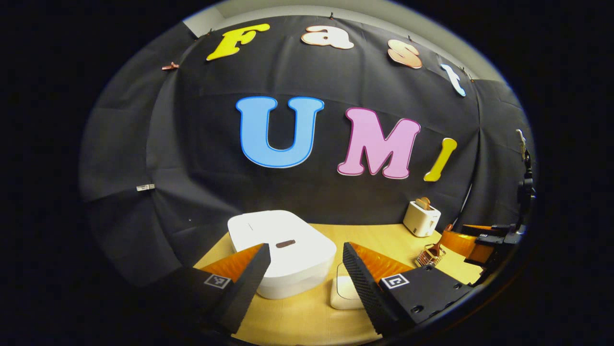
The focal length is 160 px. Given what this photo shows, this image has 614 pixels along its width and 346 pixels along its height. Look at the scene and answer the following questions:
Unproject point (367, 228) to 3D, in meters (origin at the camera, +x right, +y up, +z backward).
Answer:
(0.324, -0.309, -0.735)

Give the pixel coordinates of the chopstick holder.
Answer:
(430, 256)

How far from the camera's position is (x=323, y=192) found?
660 mm

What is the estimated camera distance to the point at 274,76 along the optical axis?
465 millimetres

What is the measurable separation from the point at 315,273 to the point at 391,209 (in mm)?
591

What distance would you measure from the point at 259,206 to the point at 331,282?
0.49 metres

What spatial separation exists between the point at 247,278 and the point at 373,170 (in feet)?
2.06

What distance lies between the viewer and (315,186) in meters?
0.65

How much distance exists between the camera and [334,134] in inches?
21.80

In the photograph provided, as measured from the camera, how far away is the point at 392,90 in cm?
46.9

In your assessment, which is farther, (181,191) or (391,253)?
(181,191)

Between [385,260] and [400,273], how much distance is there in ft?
0.10

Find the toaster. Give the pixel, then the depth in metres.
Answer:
(421, 218), 0.590 metres

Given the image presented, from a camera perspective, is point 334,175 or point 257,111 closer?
point 257,111

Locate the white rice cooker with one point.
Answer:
(283, 253)

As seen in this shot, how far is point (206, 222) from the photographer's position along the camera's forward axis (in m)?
0.68

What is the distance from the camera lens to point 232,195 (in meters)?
0.67

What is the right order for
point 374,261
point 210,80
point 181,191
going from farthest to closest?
point 181,191, point 210,80, point 374,261

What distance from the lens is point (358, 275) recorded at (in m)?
0.09

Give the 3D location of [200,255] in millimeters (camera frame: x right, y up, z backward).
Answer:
(-604, -505, -608)

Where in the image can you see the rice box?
(346, 293)
